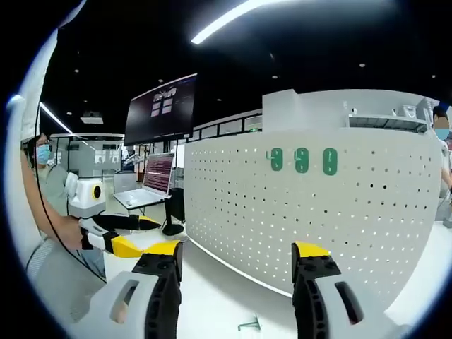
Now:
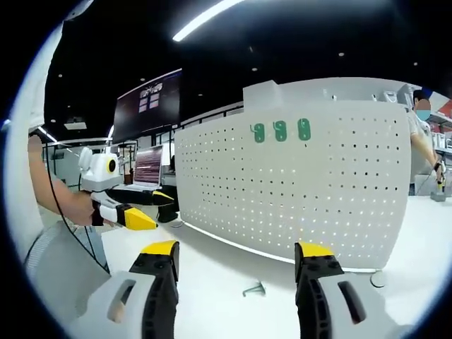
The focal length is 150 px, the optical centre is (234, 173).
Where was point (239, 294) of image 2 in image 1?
[234, 327]
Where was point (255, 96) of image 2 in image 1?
[274, 104]
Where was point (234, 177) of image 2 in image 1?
[245, 204]
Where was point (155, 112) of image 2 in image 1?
[168, 118]
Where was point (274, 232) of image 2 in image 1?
[281, 267]
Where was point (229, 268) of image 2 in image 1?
[229, 297]
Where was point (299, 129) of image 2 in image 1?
[324, 161]
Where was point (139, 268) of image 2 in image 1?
on the gripper
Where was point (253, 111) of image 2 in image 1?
[270, 131]
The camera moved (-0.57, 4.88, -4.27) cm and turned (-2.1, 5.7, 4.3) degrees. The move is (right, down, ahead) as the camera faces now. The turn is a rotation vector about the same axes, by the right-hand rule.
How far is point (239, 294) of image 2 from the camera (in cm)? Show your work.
In image 1: (234, 327)
Lens distortion: too large to triangulate
Depth by eye ≈ 22.3 cm
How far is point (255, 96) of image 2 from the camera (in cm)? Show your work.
In image 1: (274, 104)
Lens distortion: too large to triangulate
Depth by eye ≈ 282.4 cm
